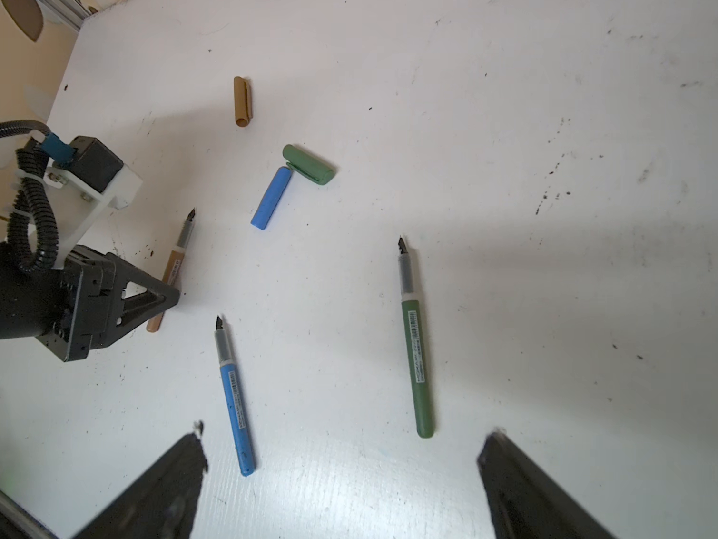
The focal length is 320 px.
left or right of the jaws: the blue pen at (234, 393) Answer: left
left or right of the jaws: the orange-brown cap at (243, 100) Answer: left
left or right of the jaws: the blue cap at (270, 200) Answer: left
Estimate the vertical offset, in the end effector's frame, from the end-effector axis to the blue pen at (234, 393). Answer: down 11.1cm
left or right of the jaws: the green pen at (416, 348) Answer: right
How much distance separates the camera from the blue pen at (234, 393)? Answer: approximately 25.8cm
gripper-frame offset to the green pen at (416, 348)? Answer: right 5.0cm, down 4.7cm, forward 10.1cm
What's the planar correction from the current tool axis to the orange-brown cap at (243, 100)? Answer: left 10.2cm, up 8.6cm
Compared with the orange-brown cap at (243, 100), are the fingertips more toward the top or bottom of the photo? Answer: bottom
